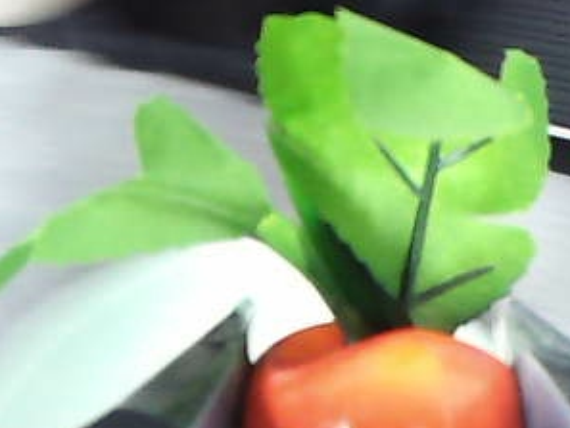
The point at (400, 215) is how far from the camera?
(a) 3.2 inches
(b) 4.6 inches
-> b
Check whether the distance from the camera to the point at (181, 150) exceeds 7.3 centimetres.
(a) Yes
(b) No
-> a
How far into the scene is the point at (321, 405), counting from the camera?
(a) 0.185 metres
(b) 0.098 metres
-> b
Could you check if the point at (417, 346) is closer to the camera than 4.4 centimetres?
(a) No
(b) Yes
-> a
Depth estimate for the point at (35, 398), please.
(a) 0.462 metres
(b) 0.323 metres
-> b
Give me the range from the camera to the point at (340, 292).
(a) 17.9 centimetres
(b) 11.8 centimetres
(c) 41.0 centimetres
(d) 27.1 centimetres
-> b
